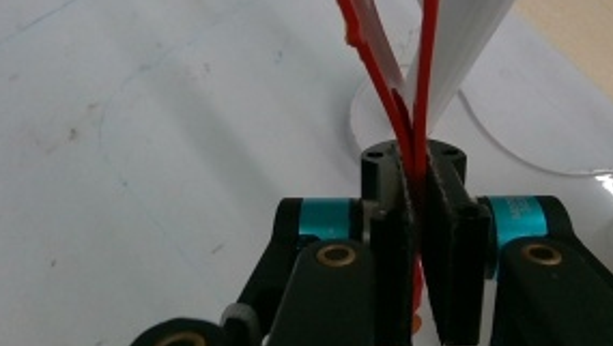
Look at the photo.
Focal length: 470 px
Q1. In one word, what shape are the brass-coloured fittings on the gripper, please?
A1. Round

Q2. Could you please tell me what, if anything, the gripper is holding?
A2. The gripper is pinching something thin and red between its jaws.

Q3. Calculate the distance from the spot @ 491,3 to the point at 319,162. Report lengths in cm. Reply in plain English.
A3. I'd say 11.3 cm.

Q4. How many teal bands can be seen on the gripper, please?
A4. Two teal bands

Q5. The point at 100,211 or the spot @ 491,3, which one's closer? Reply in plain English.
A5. The spot @ 491,3 is closer to the camera.

